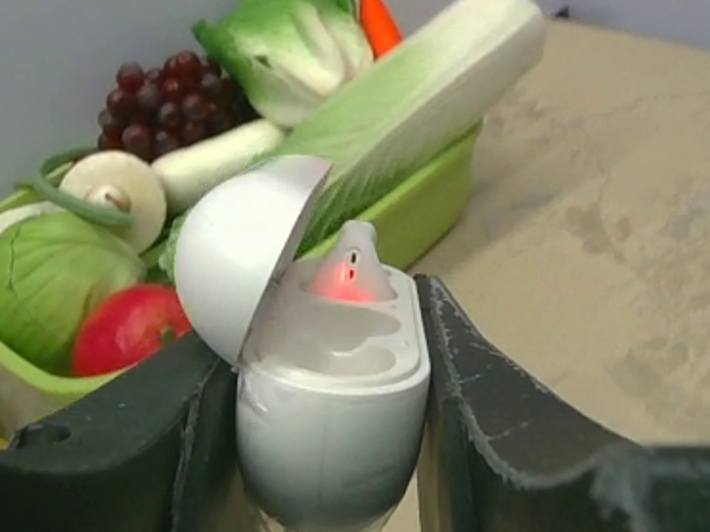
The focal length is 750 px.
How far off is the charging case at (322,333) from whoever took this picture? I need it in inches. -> Approximately 4.1 in
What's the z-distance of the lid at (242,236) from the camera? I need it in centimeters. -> Approximately 9.4 cm
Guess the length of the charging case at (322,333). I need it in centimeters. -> Approximately 5.0 cm
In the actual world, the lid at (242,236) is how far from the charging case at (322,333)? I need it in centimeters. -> Approximately 2.0 cm
